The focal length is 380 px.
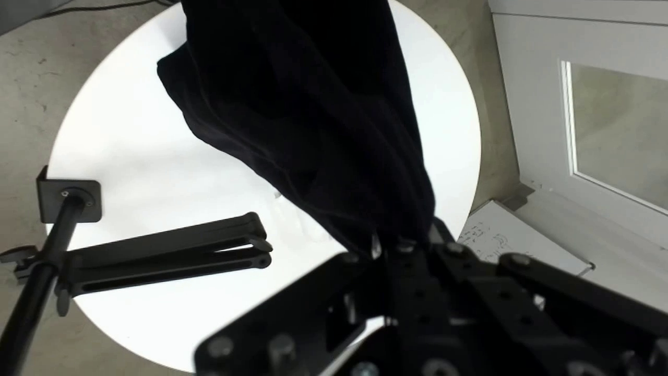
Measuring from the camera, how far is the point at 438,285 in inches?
4.02

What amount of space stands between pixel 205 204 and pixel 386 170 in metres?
0.650

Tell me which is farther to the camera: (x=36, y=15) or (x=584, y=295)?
(x=36, y=15)

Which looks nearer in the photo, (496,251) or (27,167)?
(27,167)

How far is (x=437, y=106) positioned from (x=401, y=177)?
0.680m

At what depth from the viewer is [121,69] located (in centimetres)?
59.0

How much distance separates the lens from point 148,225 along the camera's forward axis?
2.334 feet

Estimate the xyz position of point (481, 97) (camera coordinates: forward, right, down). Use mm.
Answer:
(1723, 668, -410)

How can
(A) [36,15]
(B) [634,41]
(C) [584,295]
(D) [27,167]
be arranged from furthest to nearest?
1. (D) [27,167]
2. (B) [634,41]
3. (A) [36,15]
4. (C) [584,295]

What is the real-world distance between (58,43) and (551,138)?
1921mm

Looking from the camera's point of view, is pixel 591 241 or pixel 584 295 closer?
pixel 584 295

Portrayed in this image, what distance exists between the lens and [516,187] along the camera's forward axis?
2125 millimetres

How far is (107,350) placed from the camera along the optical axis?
1.675 metres

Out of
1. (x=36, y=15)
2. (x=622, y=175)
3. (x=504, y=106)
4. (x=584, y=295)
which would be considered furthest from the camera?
(x=504, y=106)

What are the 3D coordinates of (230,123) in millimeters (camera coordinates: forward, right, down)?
(165, -44, -28)

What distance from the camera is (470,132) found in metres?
0.839

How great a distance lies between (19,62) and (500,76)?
1.770 metres

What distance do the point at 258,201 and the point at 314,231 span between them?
5.77 inches

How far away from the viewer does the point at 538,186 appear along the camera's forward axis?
2.088 m

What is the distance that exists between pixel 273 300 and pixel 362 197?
0.056m

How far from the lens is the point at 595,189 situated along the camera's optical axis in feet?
5.630

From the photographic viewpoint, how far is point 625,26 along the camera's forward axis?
111.2 centimetres

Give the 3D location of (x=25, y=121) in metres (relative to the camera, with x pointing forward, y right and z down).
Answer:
(1.205, -0.967, -0.211)
